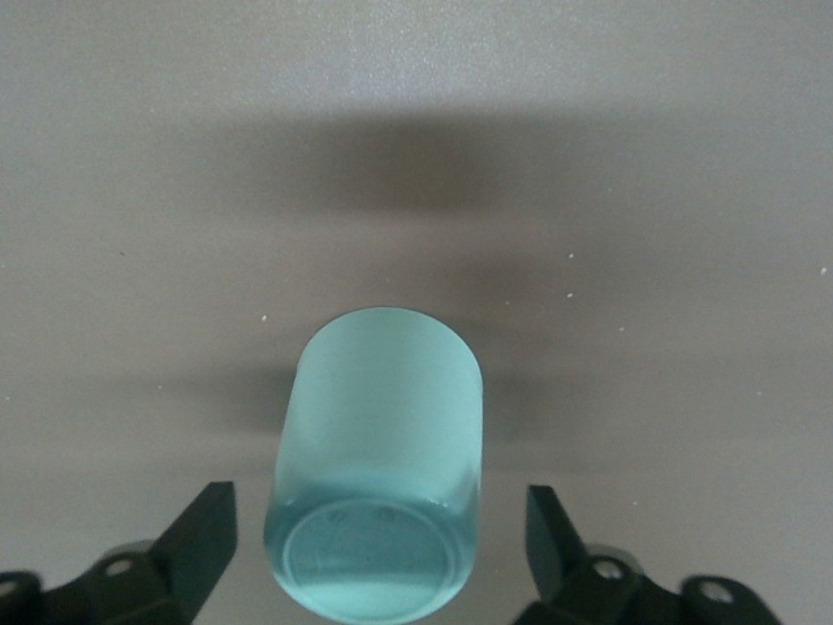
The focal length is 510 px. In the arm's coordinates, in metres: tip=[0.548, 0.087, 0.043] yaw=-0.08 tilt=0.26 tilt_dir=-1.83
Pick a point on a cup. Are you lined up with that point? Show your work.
Cup: at (371, 530)
Going straight down, the gripper lands at: (386, 497)
Error right in the picture: about 0.000 m
Error up in the picture: about 0.021 m (measured in the arm's xy plane; from this camera angle, the point appears below the landing spot)
Picture right, in the arm's axes = (cos(yaw), sin(yaw)) = (cos(-0.08), sin(-0.08)) = (0.997, -0.080)
Picture up, in the arm's axes = (-sin(yaw), cos(yaw)) = (0.080, 0.997)
Move = error right * picture right + error up * picture up = 0.000 * (0.997, -0.080) + 0.021 * (0.080, 0.997) = (0.002, 0.021) m
Goal = tip + move = (0.548, 0.087) + (0.002, 0.021) = (0.550, 0.108) m
Length of the move = sqrt(0.002^2 + 0.021^2) = 0.021 m
Lined up (within 0.02 m)? 0.021 >= 0.02, so no
